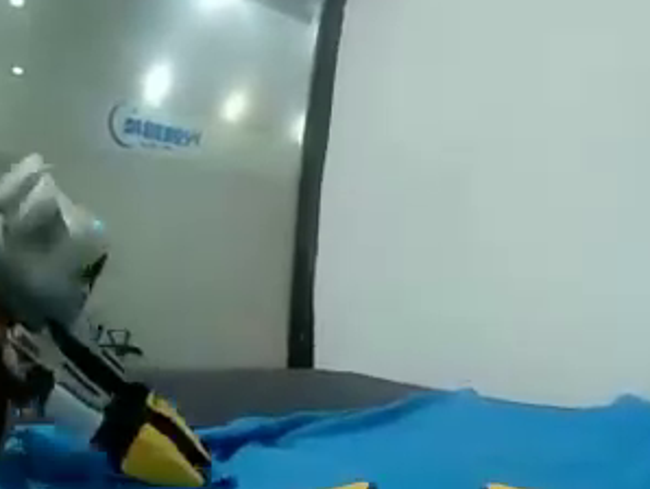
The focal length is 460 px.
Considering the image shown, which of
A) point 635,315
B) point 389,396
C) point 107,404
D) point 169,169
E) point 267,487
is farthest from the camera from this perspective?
point 169,169

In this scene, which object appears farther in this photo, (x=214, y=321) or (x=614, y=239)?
(x=214, y=321)

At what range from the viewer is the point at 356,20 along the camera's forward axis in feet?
4.104

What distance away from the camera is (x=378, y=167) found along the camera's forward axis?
3.460 ft

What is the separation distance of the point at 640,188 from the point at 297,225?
874 millimetres

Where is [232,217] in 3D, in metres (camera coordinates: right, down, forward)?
(-0.237, -0.070, 1.156)

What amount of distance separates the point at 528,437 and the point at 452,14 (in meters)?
0.891

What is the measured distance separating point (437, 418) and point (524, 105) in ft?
1.814

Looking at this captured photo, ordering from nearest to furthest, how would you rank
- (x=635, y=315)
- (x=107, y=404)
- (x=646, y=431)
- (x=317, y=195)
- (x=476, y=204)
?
(x=107, y=404)
(x=646, y=431)
(x=635, y=315)
(x=476, y=204)
(x=317, y=195)

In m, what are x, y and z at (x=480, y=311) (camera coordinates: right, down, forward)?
(0.266, 0.114, 0.755)

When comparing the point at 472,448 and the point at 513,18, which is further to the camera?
the point at 513,18

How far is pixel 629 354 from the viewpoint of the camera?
517 millimetres

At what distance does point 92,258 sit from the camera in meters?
0.248

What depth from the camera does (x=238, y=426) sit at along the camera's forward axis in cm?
37.2

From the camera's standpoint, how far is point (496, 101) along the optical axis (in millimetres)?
784

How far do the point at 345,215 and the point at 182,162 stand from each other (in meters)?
0.428

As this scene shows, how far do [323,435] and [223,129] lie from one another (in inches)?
36.00

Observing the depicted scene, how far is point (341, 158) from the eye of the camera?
1191 millimetres

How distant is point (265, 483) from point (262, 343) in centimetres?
90.6

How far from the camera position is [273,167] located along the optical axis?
4.010 ft

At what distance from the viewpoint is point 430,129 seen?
3.023 feet

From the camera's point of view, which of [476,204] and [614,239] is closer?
[614,239]

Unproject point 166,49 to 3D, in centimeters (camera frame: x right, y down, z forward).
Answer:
(-42.9, -49.5, 107.0)
